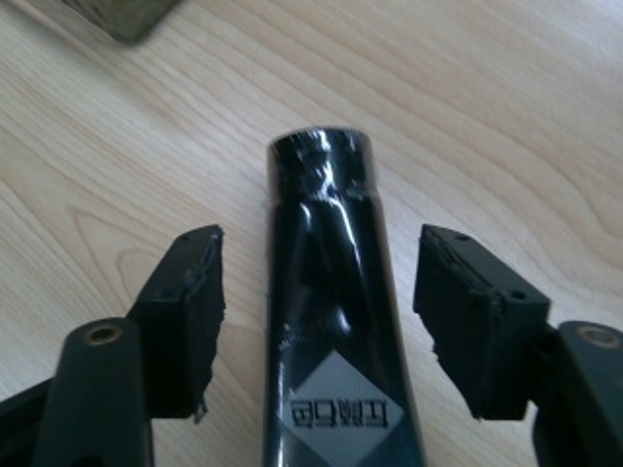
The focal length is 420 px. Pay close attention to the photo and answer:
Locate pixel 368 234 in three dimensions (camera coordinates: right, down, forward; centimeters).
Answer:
(1.5, 0.0, 11.5)

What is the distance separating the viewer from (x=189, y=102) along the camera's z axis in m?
0.18

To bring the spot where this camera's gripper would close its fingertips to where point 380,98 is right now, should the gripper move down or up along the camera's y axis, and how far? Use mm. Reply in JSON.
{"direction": "up", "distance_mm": 65}

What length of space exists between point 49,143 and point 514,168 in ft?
0.65

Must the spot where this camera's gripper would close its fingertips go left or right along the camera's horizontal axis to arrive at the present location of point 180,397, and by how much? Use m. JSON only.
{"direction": "left", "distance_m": 0.024}

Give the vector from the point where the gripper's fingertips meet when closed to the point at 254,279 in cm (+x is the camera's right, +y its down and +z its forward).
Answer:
(-2.4, 1.1, 5.2)

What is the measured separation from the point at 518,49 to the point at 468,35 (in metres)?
0.02

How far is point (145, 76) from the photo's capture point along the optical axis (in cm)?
18.8

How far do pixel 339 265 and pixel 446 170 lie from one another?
88 millimetres

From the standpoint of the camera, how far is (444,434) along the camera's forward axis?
0.495ft

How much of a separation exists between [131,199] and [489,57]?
166mm

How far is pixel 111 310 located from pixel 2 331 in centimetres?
4.5

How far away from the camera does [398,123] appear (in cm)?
18.1

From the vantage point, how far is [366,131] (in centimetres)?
18.0

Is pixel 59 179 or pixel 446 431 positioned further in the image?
pixel 59 179

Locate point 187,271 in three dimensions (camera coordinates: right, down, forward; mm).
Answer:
(-23, 7, 77)

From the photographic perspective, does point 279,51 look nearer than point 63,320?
No

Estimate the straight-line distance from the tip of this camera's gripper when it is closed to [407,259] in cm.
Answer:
6.4

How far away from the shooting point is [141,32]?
0.19 m

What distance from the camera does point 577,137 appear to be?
0.18 metres

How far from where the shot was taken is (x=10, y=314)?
0.16m

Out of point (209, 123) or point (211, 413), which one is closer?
point (211, 413)

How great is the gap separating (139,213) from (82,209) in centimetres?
2.5

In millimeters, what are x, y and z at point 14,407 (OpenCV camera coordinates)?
(-43, 25, 58)

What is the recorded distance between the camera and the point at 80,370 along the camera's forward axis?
0.06m
